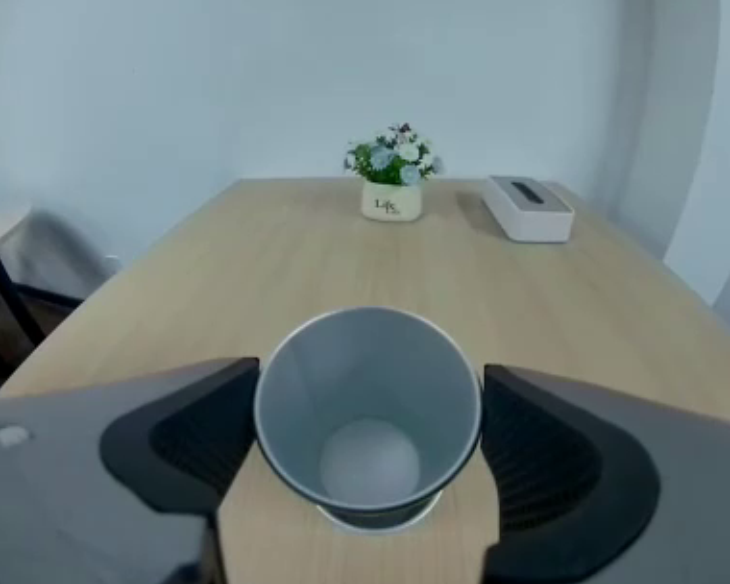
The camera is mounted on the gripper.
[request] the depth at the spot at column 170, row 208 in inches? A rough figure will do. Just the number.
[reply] 36
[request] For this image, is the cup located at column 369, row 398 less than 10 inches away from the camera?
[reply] yes
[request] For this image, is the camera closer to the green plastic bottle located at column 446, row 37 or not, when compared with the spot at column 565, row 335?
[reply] not visible
